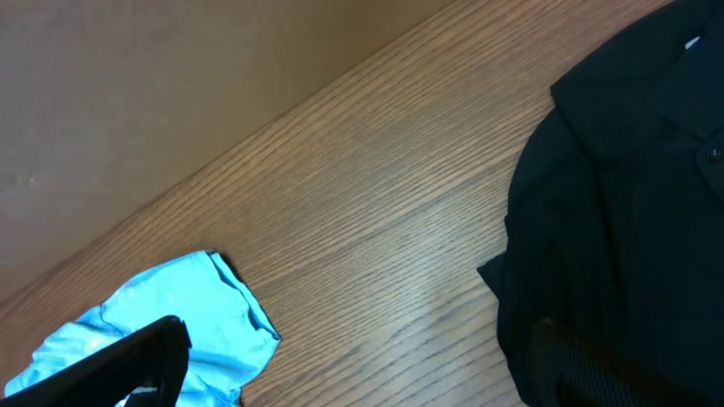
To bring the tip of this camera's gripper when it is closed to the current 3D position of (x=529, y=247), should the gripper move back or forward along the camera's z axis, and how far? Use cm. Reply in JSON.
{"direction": "forward", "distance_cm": 19.3}

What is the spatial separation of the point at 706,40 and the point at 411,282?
0.30 m

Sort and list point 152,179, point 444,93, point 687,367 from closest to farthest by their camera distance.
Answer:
point 687,367
point 444,93
point 152,179

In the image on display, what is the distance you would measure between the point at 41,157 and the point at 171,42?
0.16 meters

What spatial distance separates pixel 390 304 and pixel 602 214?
0.616ft

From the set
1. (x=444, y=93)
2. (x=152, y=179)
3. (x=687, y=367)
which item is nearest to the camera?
(x=687, y=367)

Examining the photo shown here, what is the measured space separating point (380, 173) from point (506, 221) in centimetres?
12.4

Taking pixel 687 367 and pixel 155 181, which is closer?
pixel 687 367

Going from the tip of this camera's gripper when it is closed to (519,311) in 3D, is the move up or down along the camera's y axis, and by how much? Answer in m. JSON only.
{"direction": "down", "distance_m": 0.050}

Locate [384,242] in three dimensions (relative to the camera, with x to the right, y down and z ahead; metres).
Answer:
(0.024, 0.038, 0.348)

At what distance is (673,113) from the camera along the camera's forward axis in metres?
0.28

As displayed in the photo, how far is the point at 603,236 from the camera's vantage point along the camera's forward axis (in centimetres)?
27.2

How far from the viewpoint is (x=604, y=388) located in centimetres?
6.8

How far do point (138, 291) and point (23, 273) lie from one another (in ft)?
0.57

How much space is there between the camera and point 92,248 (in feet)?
1.52

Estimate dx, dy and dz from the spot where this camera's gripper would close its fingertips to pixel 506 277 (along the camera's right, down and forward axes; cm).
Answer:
(11.8, 2.6, 19.7)

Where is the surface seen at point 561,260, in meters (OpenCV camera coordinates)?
(0.153, 0.044, 0.276)

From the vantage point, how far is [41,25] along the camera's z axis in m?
0.22

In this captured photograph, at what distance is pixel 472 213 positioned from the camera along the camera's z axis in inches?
12.90

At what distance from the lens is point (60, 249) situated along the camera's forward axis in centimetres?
44.4

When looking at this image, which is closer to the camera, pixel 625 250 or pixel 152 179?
pixel 625 250

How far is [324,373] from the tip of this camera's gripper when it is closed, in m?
0.28

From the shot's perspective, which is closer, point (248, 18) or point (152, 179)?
point (248, 18)

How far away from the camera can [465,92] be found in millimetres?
350

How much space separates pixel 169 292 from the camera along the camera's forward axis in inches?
15.88

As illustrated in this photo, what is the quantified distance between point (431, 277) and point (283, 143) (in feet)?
0.70

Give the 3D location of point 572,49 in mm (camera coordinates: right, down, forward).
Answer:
(192, -137, 326)
